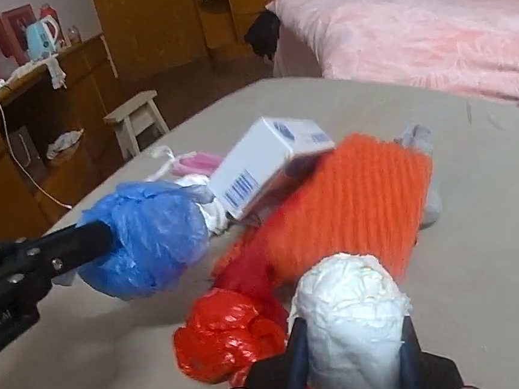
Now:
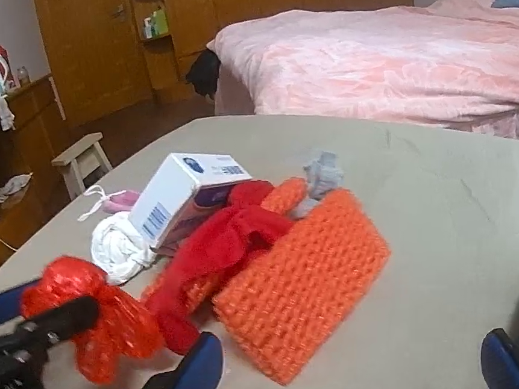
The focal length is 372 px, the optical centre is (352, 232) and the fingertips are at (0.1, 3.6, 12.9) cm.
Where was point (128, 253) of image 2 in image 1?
[201, 220]
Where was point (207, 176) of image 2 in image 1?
[298, 144]
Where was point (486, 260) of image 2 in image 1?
out of view
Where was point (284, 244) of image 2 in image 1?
[379, 221]
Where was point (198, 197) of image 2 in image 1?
[290, 166]
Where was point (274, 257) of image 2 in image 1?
[368, 234]
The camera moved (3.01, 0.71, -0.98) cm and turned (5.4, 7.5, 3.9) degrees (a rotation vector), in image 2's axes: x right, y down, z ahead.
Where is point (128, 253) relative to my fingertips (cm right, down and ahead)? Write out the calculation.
Match in image 1: (201, 220)
Lens distortion: too large to triangulate
Estimated depth ≈ 27.5 cm
Right of the camera ≈ -19.1 cm
Down from the camera ≈ 1.8 cm
Offset = (right, down, depth) - fingertips = (-19.1, 1.8, 27.5) - (0.1, 3.6, 12.9) = (-19.2, -1.8, 14.6) cm
Is that point where the fingertips would close? no
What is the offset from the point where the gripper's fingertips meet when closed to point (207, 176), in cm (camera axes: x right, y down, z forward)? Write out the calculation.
Match in image 1: (298, 144)
Lens distortion: too large to triangulate
Estimated depth ≈ 21.9 cm
Right of the camera ≈ -9.1 cm
Down from the camera ≈ -3.5 cm
Offset = (right, down, depth) - fingertips = (-9.1, -3.5, 21.9) - (0.1, 3.6, 12.9) = (-9.2, -7.1, 9.0) cm
Is that point where the fingertips would close? no
